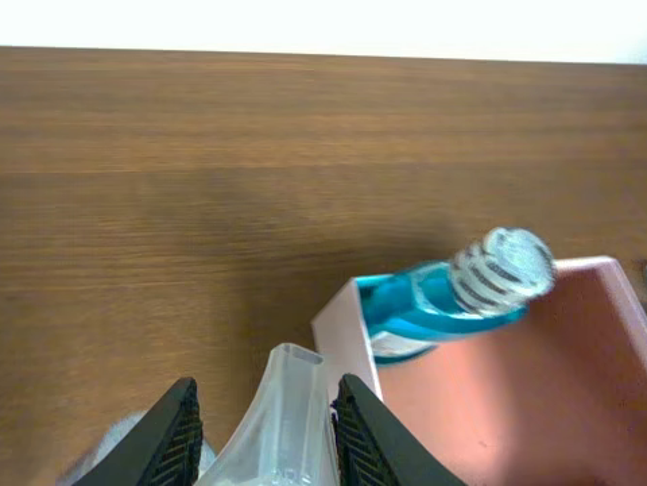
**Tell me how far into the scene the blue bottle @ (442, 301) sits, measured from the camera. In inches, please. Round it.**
It's 8 in away.

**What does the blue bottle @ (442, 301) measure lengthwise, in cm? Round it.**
10 cm or so.

